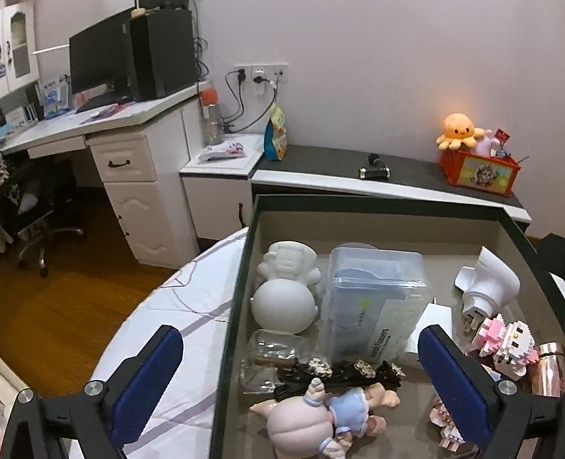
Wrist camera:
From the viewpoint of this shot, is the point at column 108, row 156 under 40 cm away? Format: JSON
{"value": false}

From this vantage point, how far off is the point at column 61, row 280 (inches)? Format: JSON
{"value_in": 46.2}

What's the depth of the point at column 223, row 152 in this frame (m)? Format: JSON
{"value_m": 1.128}

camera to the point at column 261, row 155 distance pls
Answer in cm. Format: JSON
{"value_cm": 113.1}

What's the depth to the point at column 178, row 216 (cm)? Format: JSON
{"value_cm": 111.2}

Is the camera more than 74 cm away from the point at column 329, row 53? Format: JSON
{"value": true}

